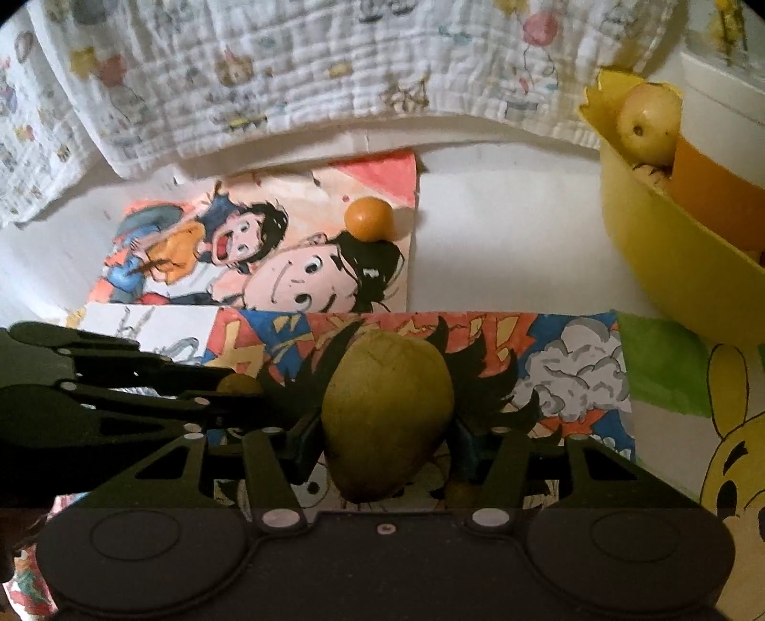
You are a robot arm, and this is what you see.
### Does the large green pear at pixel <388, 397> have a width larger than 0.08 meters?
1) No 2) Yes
1)

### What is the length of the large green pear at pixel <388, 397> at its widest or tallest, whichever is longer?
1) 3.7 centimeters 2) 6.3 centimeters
2)

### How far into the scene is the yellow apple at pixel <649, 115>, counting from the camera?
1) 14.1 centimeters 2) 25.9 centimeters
1)

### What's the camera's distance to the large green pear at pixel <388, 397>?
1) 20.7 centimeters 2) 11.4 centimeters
2)

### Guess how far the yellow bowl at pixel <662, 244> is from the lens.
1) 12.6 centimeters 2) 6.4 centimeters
1)

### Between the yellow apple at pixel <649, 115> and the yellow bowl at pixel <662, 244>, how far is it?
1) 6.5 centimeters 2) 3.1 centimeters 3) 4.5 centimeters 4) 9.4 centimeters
4)

